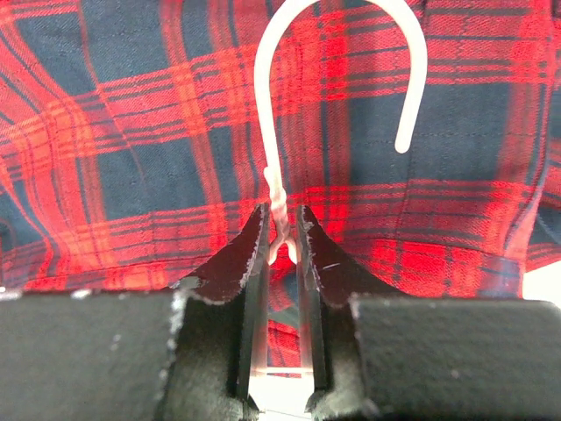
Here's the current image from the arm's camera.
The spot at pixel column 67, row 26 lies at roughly 16.4 centimeters from the camera.
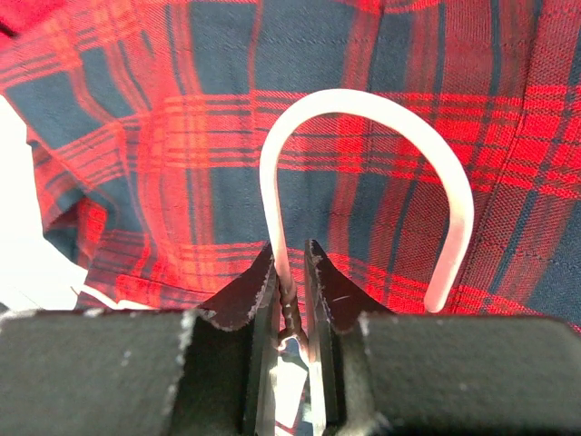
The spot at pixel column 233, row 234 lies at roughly 18.1 centimeters from the camera.
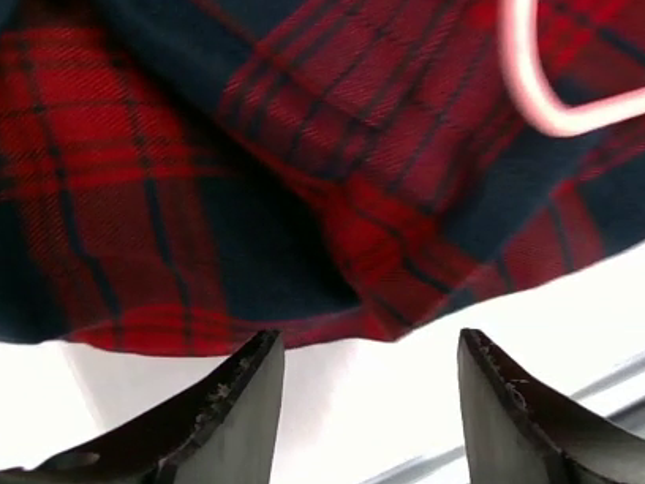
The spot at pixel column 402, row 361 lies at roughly 20.7 centimeters from the camera.
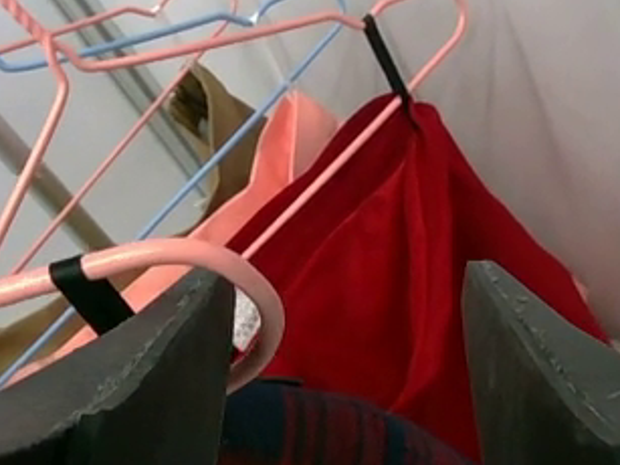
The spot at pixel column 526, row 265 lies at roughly 45.3 centimeters from the camera.
